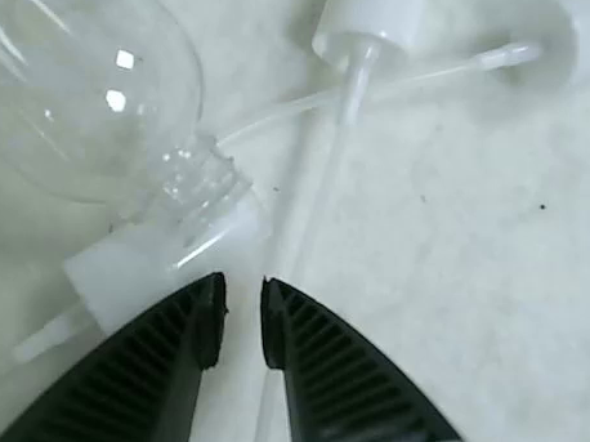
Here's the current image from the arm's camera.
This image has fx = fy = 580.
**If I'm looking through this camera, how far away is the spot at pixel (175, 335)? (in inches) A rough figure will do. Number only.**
4

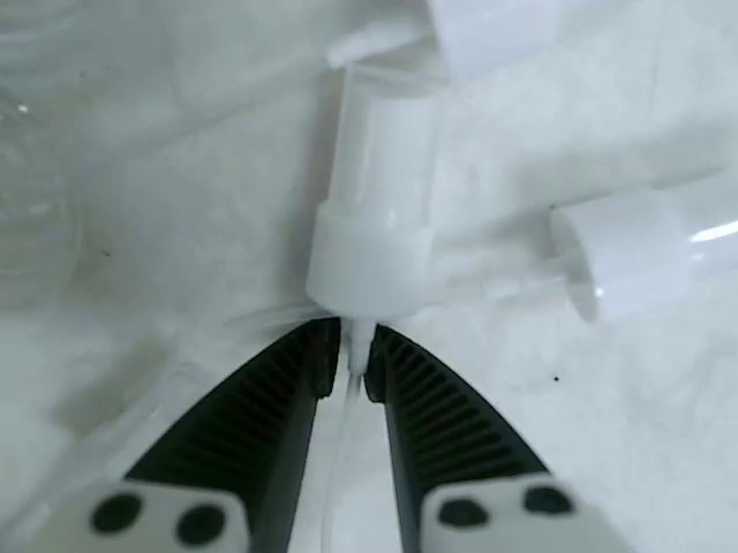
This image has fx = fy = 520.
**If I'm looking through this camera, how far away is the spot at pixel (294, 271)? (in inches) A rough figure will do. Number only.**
5

